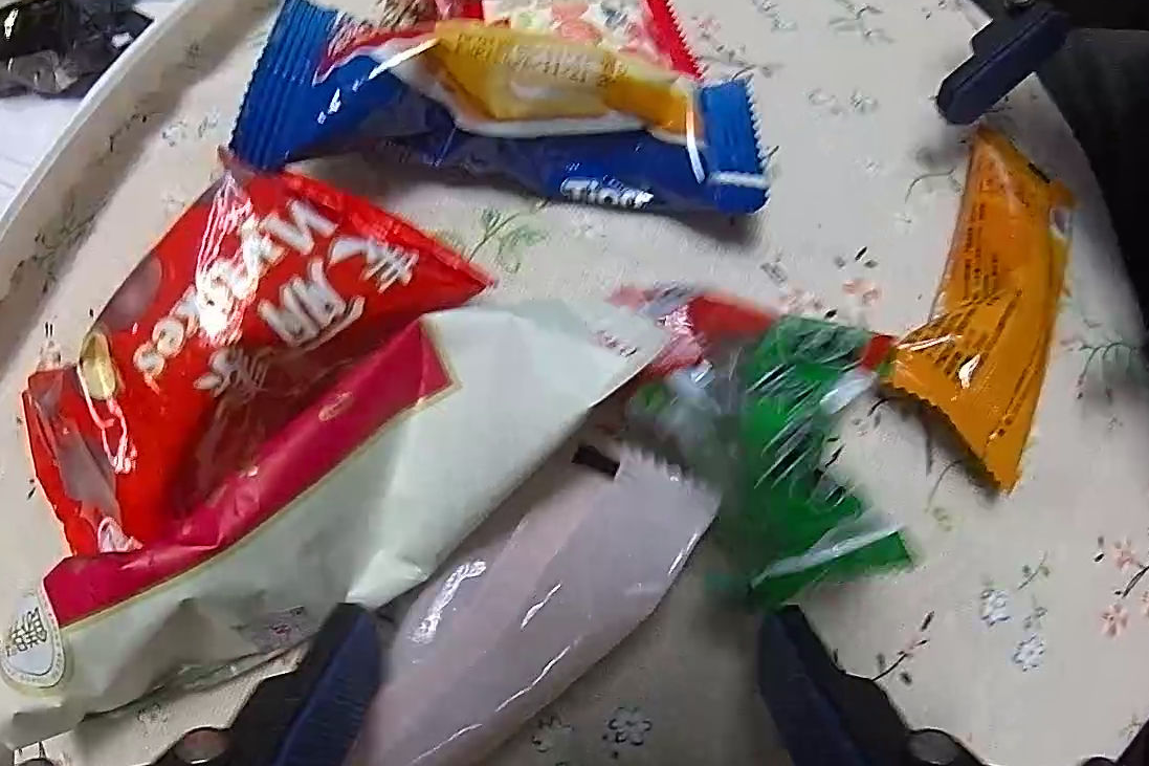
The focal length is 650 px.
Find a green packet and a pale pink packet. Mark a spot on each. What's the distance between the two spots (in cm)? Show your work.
Green packet: at (752, 422), depth ≈ 11.2 cm
Pale pink packet: at (589, 545), depth ≈ 11.2 cm
Offset across the image ≈ 3.6 cm
Depth offset = 11.2 - 11.2 = 0.0 cm
Distance = √(offset across the image² + depth offset²) = √(3.6² + 0.0²) = 3.6 cm
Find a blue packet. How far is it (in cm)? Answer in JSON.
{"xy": [333, 86], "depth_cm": 11.6}
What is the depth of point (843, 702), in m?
0.081
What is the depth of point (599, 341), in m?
0.119
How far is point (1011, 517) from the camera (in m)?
0.125
